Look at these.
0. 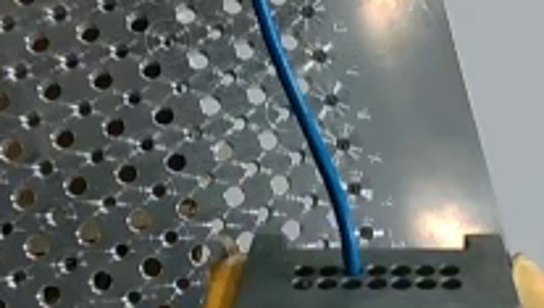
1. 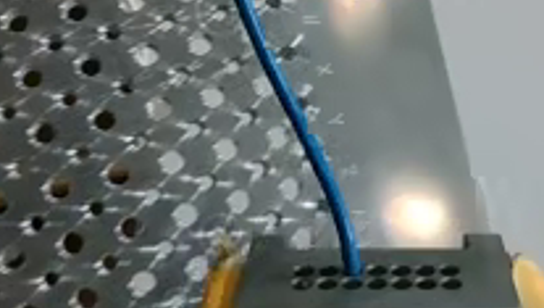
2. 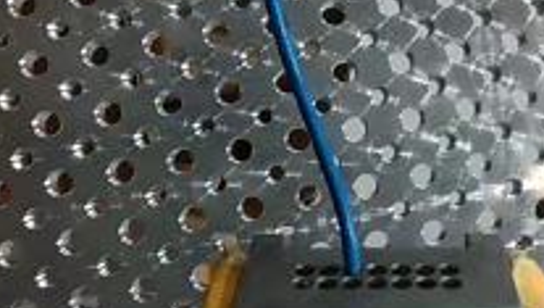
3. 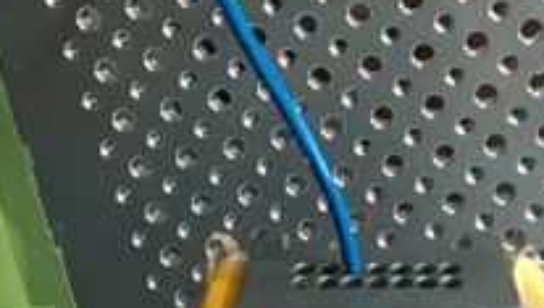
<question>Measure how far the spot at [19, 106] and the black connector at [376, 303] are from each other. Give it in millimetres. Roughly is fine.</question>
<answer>241</answer>
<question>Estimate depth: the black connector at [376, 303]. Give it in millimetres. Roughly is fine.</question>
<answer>119</answer>
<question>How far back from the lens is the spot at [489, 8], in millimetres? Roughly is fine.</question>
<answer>282</answer>
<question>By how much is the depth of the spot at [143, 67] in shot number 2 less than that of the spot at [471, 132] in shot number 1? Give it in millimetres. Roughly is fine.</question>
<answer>49</answer>
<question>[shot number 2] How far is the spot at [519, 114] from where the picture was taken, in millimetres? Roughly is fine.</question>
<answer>266</answer>
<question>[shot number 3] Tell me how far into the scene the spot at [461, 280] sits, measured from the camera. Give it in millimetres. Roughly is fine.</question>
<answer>123</answer>
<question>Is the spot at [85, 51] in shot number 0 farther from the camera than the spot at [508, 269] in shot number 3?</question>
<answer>Yes</answer>
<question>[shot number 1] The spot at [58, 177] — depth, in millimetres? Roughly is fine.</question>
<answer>289</answer>
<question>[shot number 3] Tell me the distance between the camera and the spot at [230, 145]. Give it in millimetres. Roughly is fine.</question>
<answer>320</answer>
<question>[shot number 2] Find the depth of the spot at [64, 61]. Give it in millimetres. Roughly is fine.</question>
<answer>273</answer>
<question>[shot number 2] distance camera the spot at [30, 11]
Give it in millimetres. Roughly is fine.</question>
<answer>275</answer>
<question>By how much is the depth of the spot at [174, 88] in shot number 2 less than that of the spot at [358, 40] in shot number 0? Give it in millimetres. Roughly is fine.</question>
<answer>74</answer>
